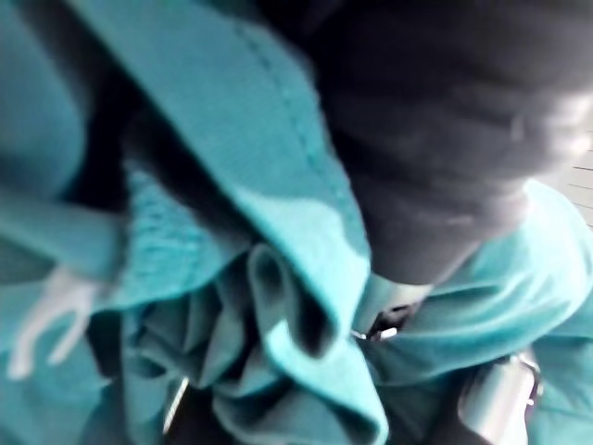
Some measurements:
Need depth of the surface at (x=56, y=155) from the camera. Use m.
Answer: 0.044 m.
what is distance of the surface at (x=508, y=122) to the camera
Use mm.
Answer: 51 mm.
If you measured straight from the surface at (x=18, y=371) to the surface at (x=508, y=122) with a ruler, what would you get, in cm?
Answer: 11.8 cm.
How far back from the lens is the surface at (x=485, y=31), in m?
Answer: 0.043 m.
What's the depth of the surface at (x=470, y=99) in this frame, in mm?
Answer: 49 mm.
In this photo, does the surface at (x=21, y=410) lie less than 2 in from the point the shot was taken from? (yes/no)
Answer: No.
